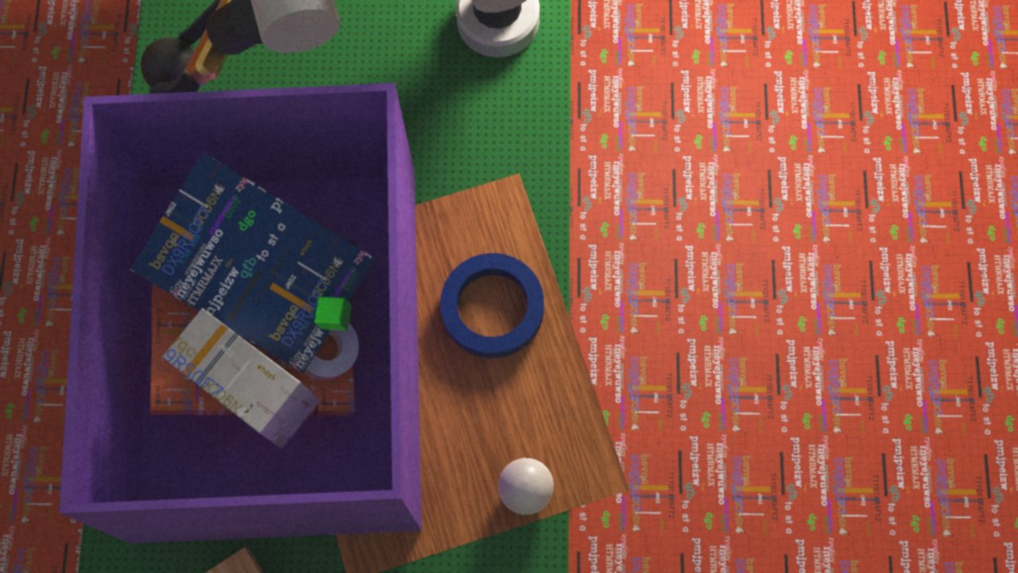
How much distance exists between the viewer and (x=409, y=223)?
1.41 m

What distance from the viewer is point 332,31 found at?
1.24m

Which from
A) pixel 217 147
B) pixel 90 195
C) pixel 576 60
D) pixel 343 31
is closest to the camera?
pixel 90 195

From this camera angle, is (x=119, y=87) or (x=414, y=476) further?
(x=119, y=87)

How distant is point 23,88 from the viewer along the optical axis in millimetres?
2314

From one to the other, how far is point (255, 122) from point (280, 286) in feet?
0.56

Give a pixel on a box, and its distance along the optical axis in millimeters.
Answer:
(242, 378), 1244 millimeters

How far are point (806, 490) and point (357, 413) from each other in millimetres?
915

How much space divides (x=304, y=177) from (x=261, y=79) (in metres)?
0.14

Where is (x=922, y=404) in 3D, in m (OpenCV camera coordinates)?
(0.645, 0.184, 2.119)

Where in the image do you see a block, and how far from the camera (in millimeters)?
(332,313), 1297 millimeters

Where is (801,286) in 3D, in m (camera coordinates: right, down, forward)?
(0.470, 0.001, 2.181)

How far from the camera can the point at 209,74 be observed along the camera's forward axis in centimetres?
132.6

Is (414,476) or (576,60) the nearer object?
(414,476)

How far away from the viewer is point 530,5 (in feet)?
5.04

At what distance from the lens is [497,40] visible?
1.52m

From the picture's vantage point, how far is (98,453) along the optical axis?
1.28 meters

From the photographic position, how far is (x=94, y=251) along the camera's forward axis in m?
1.29

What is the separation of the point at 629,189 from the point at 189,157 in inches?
37.92
